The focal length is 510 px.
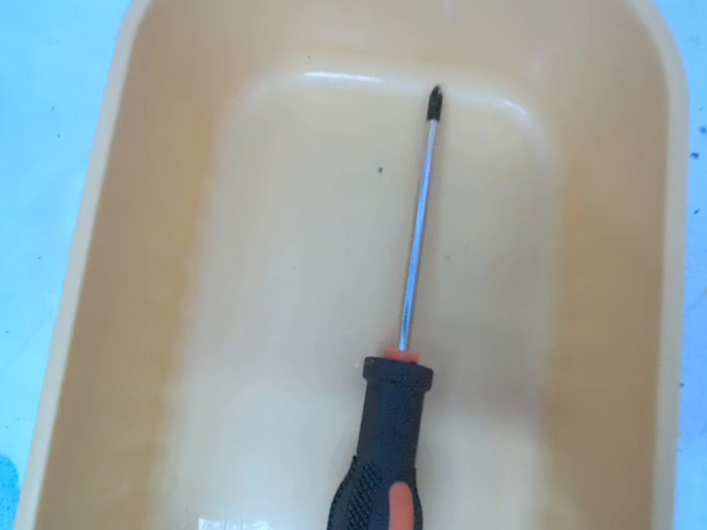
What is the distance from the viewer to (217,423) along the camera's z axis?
0.194 m

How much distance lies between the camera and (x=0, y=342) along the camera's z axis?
0.675 ft

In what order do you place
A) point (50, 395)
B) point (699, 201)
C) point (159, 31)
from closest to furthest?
point (50, 395) → point (159, 31) → point (699, 201)

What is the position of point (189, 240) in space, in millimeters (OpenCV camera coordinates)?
(-63, -8, 197)

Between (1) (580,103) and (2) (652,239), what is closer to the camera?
(2) (652,239)

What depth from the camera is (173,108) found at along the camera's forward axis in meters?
0.178

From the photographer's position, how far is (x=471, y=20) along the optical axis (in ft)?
0.590

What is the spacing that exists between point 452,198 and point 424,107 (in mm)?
37

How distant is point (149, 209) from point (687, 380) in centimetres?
20.5

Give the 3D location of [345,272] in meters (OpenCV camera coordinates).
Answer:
(-0.003, 0.003, 0.202)

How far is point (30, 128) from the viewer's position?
221 mm

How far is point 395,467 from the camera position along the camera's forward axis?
0.550ft

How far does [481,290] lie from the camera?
0.652ft

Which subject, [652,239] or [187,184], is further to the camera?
[187,184]

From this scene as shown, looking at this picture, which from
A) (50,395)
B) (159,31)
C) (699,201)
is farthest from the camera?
(699,201)

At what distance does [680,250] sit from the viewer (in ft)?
0.450

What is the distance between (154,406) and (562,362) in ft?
0.492

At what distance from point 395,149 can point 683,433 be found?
0.149 metres

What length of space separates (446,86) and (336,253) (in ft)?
0.254

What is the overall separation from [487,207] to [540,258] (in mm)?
27

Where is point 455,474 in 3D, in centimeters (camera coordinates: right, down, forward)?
(3.8, 7.4, 18.9)

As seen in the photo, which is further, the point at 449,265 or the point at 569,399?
the point at 449,265

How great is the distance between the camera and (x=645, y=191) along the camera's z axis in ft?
0.488
